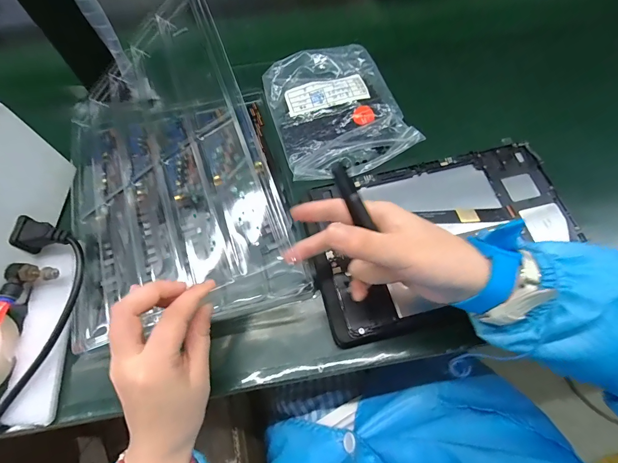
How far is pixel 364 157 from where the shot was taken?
0.381 metres

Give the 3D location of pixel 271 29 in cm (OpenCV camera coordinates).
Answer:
(-19.9, -107.4, 177.7)

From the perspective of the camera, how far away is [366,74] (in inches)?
16.53

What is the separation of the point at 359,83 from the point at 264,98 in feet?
0.387

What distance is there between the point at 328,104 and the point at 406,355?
28.7 cm

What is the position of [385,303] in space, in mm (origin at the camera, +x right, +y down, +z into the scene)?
(66, 62, 289)

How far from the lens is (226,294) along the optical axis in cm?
31.7

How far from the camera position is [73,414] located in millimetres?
289

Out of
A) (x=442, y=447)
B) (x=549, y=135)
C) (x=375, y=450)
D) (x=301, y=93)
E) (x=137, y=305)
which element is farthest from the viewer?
(x=549, y=135)

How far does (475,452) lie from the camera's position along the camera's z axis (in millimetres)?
273

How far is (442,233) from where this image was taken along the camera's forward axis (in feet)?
0.719

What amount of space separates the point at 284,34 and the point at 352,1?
394mm

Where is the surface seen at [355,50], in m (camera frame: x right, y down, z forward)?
(0.058, -0.231, 0.424)

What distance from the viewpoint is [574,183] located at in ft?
2.829

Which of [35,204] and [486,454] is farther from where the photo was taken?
[35,204]

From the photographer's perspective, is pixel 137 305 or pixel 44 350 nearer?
pixel 137 305

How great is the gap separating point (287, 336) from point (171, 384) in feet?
0.382

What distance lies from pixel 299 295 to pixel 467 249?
15.9 centimetres

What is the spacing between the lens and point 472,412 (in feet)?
1.225

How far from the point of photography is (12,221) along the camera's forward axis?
30.2 cm

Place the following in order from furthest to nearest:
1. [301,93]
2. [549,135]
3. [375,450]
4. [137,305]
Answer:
[549,135] > [301,93] > [375,450] > [137,305]

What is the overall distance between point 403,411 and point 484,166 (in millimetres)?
290

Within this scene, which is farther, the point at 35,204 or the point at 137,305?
the point at 35,204
